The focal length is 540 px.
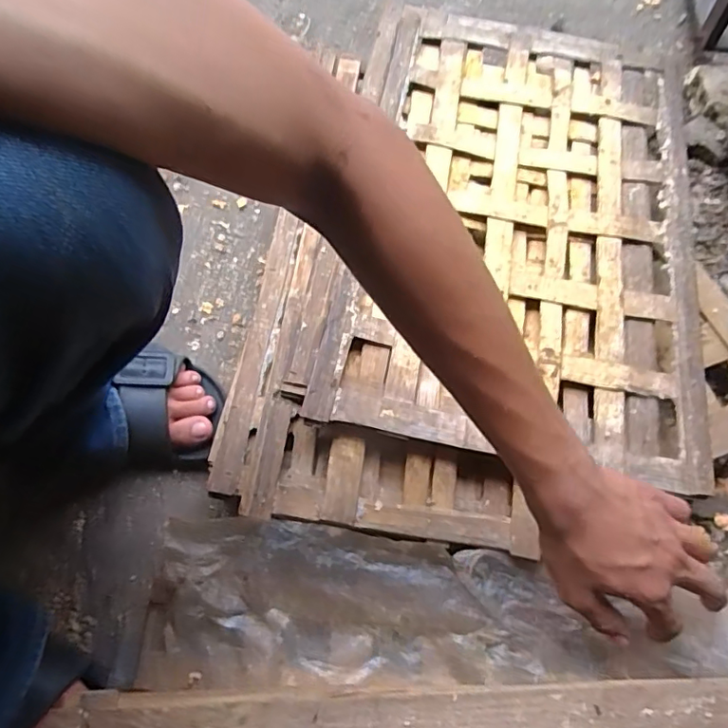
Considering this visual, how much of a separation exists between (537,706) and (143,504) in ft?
1.26

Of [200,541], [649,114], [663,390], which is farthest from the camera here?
[649,114]

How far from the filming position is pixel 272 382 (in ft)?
1.62

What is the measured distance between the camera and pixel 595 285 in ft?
1.72

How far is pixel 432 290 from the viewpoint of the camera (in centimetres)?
26.3

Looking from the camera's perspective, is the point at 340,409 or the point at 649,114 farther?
the point at 649,114

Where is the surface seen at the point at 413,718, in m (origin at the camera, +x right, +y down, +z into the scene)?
(0.027, 0.193, 0.305)

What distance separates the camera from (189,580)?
16.94 inches

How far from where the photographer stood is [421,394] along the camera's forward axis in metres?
0.48

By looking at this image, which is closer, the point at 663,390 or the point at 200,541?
the point at 200,541

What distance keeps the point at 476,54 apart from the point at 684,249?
335 millimetres

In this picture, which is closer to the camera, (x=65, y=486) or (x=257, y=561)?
(x=257, y=561)

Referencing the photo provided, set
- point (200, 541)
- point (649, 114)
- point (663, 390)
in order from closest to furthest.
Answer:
point (200, 541) → point (663, 390) → point (649, 114)

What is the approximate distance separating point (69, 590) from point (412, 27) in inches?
28.29

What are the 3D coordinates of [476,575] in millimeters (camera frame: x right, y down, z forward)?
(93, 175, 459)

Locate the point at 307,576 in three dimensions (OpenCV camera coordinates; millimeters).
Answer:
(-46, 172, 449)

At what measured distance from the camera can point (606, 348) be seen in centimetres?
49.9

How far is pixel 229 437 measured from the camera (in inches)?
19.28

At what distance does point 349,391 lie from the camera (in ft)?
1.57

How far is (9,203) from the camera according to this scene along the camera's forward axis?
0.504ft

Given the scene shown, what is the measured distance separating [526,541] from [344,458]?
166mm

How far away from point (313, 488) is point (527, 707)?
226 millimetres

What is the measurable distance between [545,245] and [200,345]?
15.05 inches
